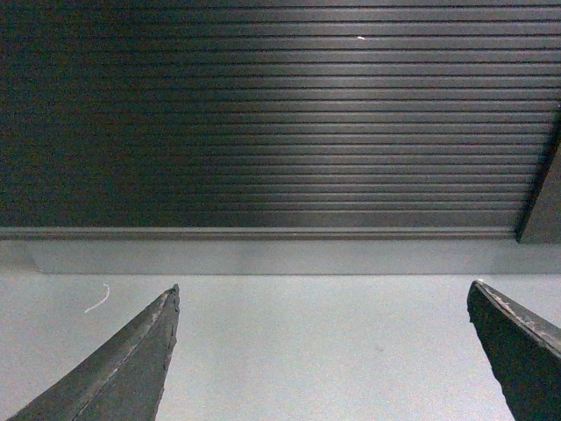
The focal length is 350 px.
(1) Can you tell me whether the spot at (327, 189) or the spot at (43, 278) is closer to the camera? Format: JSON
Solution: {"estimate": "spot at (327, 189)"}
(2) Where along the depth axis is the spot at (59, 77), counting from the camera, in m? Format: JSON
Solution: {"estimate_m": 0.661}
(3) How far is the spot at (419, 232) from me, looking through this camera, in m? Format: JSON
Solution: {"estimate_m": 0.851}
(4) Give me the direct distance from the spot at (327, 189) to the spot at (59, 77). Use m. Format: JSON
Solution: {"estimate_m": 0.572}
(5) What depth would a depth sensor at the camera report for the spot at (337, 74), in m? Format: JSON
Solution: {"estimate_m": 0.661}
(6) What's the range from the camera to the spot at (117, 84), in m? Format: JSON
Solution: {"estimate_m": 0.670}
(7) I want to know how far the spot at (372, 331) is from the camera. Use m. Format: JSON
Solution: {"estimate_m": 0.777}
